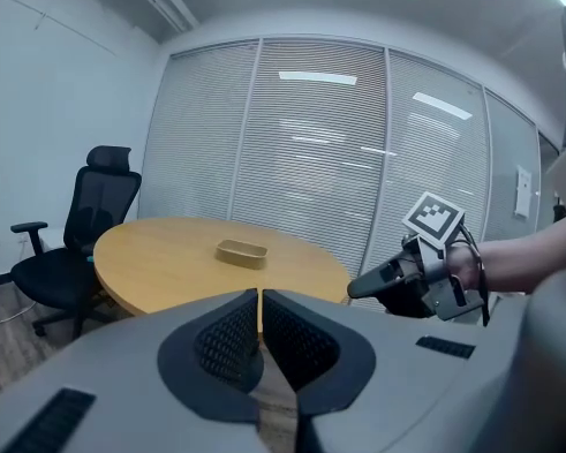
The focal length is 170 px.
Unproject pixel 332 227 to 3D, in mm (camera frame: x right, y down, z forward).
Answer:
(381, 12, 1332)

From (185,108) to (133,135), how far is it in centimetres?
63.4

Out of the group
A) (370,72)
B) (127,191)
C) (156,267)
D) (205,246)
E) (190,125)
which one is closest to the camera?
(156,267)

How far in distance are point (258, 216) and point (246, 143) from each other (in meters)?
0.618

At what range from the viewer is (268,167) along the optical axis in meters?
1.325

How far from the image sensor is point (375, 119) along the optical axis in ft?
3.825

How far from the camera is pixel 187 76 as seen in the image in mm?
1280

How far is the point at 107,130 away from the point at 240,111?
131.3 centimetres

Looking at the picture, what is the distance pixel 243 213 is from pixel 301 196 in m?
0.488

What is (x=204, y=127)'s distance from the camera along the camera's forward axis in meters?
1.338

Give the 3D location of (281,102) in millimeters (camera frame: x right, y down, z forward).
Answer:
(13, -1024, 1231)

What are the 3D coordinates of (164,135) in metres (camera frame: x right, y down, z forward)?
(-1.215, -0.934, 1.399)

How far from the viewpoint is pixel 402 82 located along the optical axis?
3.474ft

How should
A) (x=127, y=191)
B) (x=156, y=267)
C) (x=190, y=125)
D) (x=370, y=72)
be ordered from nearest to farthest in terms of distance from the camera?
(x=156, y=267) < (x=127, y=191) < (x=370, y=72) < (x=190, y=125)

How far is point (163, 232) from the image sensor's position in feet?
2.229

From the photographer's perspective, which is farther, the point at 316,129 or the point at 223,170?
the point at 223,170

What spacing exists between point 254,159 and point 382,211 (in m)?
1.081

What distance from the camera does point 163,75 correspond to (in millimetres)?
1300

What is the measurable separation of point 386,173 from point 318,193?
54.8 cm

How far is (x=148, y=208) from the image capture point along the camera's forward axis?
1.534m

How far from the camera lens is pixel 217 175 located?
138.4cm

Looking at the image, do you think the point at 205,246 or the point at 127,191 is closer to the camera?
the point at 205,246

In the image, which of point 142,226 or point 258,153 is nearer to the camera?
point 142,226
